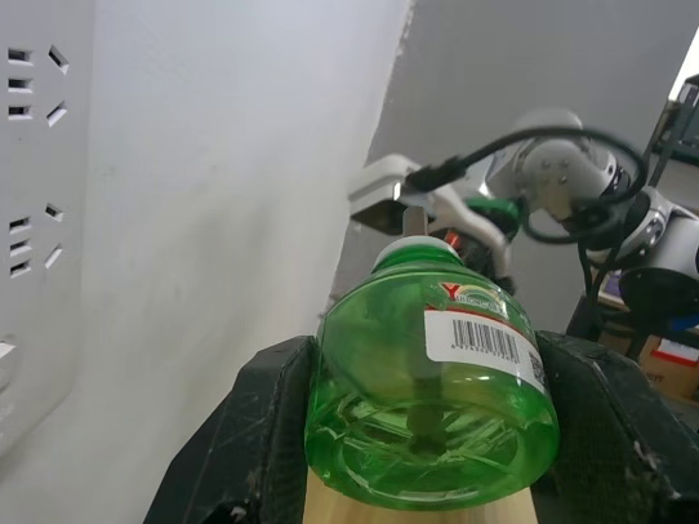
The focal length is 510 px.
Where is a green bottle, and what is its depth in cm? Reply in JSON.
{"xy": [431, 416], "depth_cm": 7.6}
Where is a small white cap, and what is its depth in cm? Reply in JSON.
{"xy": [409, 241], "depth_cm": 11.9}
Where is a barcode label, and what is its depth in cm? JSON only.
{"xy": [457, 336], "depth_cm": 7.9}
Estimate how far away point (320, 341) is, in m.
0.097
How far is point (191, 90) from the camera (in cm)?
25.3
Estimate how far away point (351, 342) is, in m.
0.086
